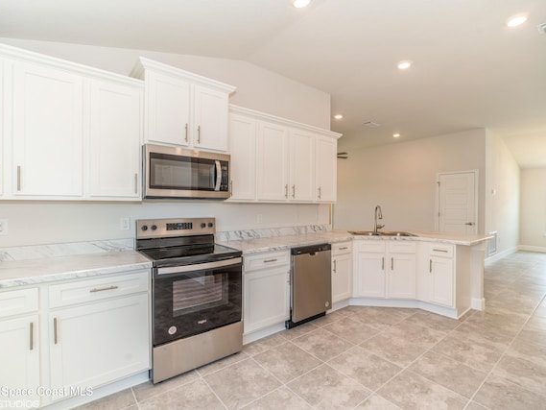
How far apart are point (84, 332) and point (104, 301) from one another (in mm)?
214

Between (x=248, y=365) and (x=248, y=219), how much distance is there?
1527 millimetres

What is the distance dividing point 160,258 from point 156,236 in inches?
21.2

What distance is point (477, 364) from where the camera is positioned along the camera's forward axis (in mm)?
2332

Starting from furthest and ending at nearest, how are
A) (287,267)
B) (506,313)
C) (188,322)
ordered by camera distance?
(506,313)
(287,267)
(188,322)

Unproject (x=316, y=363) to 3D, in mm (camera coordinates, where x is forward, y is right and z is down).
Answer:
(2331, 363, 1338)

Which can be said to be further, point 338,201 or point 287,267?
point 338,201

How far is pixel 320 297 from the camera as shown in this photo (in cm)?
313

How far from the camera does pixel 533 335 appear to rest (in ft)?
9.41

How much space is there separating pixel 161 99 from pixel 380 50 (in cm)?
224

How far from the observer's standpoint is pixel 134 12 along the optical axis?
2.06 metres

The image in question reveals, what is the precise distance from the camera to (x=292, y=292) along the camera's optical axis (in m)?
2.89

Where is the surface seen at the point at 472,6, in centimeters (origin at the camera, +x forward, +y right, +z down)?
(224, 160, -160)

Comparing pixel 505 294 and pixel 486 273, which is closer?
pixel 505 294

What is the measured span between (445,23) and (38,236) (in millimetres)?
3829

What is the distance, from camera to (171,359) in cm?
205

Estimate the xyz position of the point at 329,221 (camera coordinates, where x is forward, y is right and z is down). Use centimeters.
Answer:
(426, 87, 25)

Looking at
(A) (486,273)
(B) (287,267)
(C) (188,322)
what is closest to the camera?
(C) (188,322)

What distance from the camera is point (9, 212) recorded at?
202cm

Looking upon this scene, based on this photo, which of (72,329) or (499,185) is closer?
(72,329)

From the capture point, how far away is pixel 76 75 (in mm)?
1994

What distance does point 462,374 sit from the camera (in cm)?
219

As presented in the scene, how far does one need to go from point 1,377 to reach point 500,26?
452 cm
